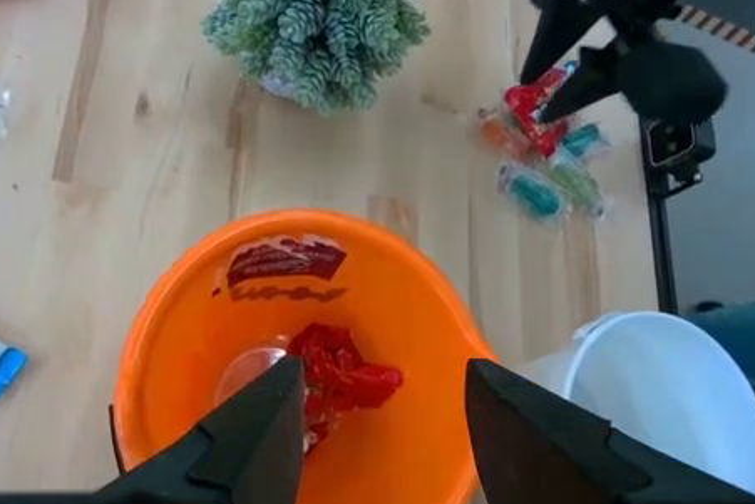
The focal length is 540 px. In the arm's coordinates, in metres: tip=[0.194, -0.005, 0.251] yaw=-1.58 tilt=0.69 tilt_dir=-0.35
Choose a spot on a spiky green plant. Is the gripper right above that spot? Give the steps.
Spiky green plant: at (320, 36)
Spot straight below the gripper: (249, 430)
Offset right in the picture ≈ 0.020 m
Offset up in the picture ≈ 0.223 m
Picture right, in the arm's axes = (cos(yaw), sin(yaw)) = (cos(-1.58), sin(-1.58)) = (-0.009, -1.000)
Picture up, in the arm's axes = (-sin(yaw), cos(yaw)) = (1.000, -0.009)
Move = offset right · picture right + offset up · picture up = 0.020 · (-0.009, -1.000) + 0.223 · (1.000, -0.009) = (0.223, -0.022) m
Goal = tip + move = (0.194, -0.005) + (0.223, -0.022) = (0.417, -0.027) m
Distance to move = √(0.223² + (-0.022)²) = 0.224 m
Lined up (within 0.02 m)? 0.224 ≥ 0.02, so no
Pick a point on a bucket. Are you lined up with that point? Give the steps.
Bucket: at (290, 270)
Spot straight below the gripper: (249, 430)
Offset right in the picture ≈ 0.008 m
Offset up in the picture ≈ 0.080 m
Picture right, in the arm's axes = (cos(yaw), sin(yaw)) = (cos(-1.58), sin(-1.58)) = (-0.009, -1.000)
Picture up, in the arm's axes = (-sin(yaw), cos(yaw)) = (1.000, -0.009)
Move = offset right · picture right + offset up · picture up = 0.008 · (-0.009, -1.000) + 0.080 · (1.000, -0.009) = (0.080, -0.009) m
Goal = tip + move = (0.194, -0.005) + (0.080, -0.009) = (0.274, -0.014) m
Distance to move = √(0.080² + (-0.009)²) = 0.081 m
Lined up (within 0.02 m)? 0.081 ≥ 0.02, so no
